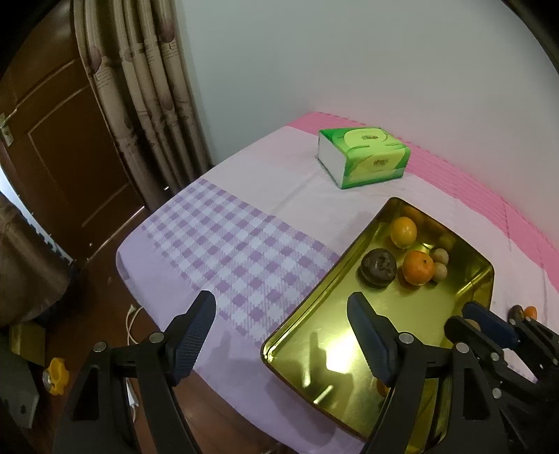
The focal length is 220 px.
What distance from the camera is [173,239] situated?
0.278 meters

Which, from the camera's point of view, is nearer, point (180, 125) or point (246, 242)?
point (246, 242)

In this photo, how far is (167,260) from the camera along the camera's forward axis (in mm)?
256

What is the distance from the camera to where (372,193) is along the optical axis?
31.1cm

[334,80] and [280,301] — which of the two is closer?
[280,301]

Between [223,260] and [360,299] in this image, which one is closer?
[360,299]

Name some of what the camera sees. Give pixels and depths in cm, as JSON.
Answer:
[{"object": "counter", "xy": [224, 244], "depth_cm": 26.6}]

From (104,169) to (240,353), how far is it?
1101mm

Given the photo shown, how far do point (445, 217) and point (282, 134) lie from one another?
372 millimetres

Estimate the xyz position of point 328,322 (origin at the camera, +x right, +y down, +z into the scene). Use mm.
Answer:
(48, 87, 200)

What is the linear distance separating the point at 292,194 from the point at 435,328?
0.869ft

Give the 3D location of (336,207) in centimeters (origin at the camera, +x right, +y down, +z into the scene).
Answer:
(7.8, -4.0, 29.4)

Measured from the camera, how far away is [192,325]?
82 mm

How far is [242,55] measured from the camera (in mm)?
508

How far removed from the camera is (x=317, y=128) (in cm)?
45.8

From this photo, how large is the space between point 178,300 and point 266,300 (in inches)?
4.13

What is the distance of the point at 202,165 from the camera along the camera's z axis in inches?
42.16

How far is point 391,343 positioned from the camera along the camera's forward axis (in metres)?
0.069
